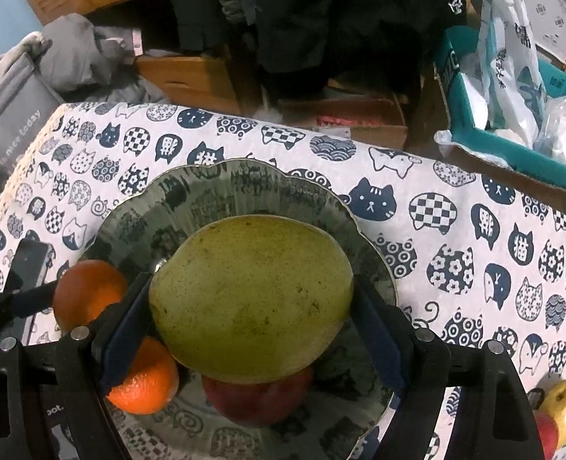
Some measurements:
- the point at (x=59, y=98) distance to camera (metres): 0.350
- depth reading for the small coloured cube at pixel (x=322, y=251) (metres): no small coloured cube visible
- distance from the point at (x=387, y=95) to the plate at pixel (x=219, y=192) (metres): 0.506
- range to the tangerine at pixel (x=145, y=381) (metres): 0.147
- distance from camera to the green-yellow mango at pixel (x=252, y=304) (metres): 0.086
